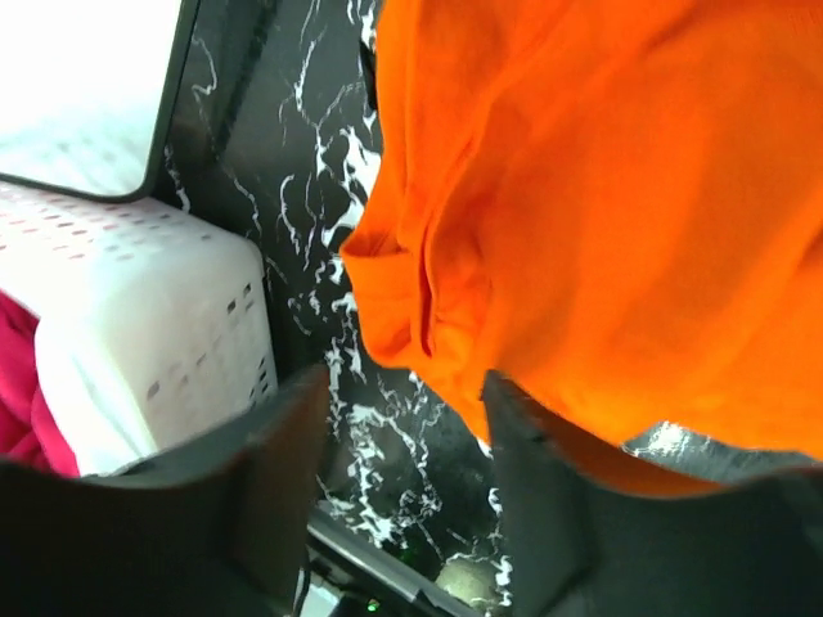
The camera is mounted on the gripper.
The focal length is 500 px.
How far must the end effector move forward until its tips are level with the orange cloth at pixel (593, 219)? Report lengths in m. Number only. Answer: 0.031
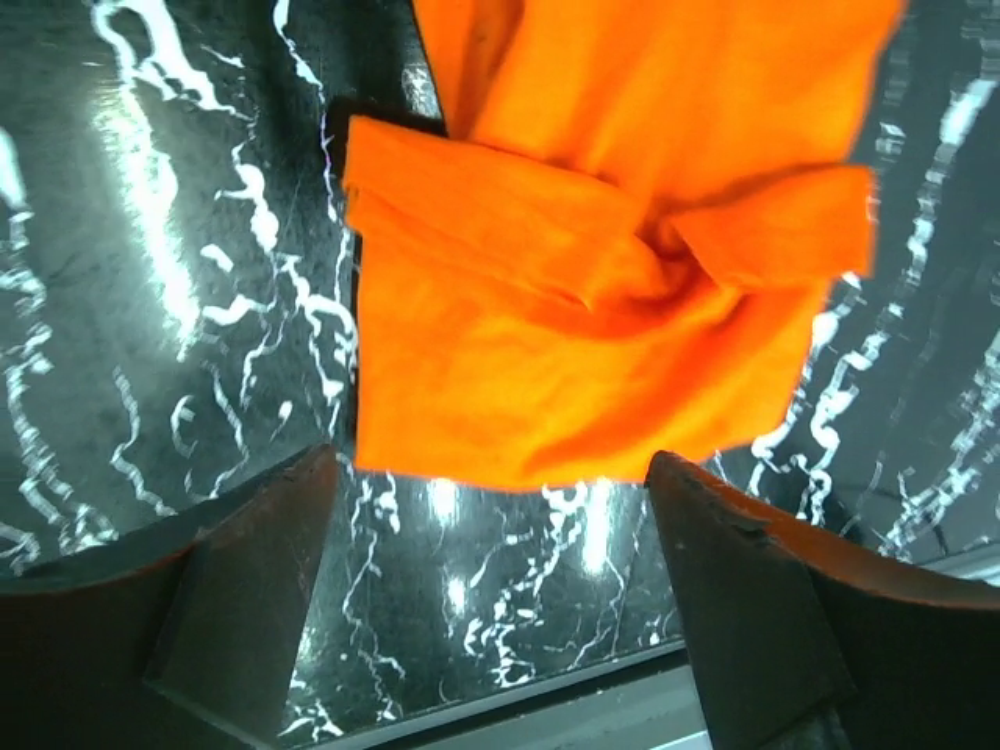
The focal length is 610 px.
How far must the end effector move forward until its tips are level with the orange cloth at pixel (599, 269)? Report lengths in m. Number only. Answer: 0.087
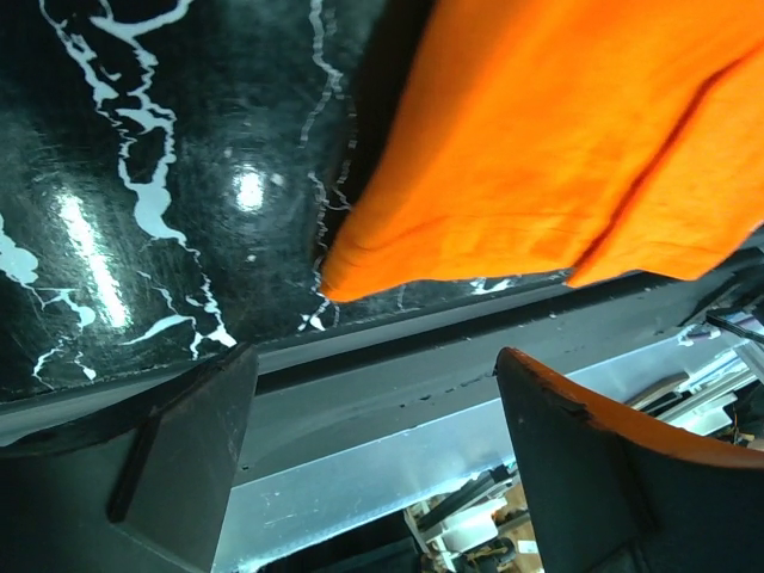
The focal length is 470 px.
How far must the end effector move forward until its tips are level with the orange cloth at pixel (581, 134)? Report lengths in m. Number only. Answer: 0.047
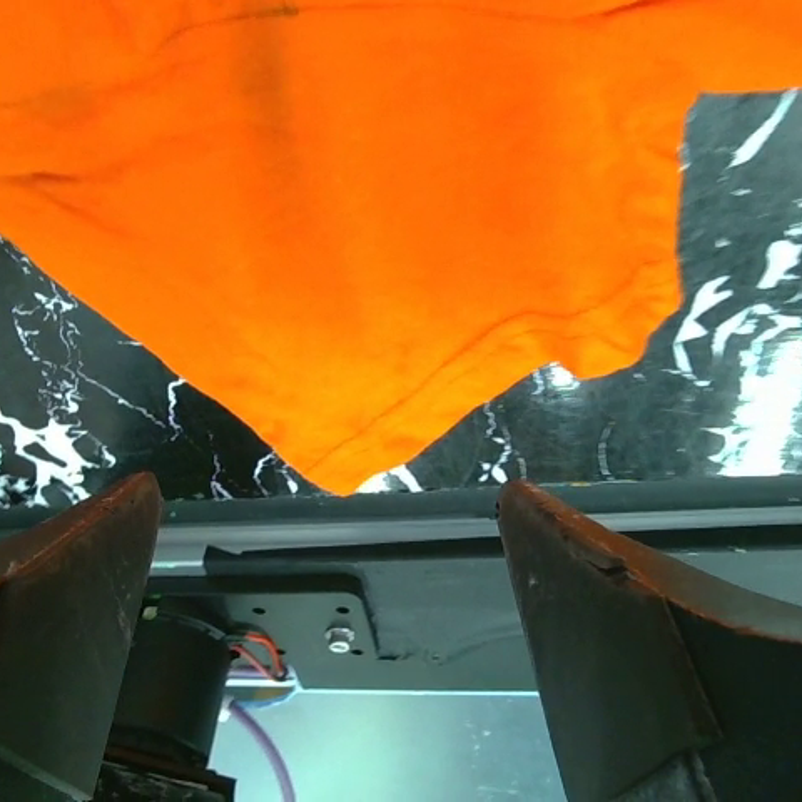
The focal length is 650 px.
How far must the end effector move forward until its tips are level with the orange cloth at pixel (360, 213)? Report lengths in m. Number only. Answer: 0.070
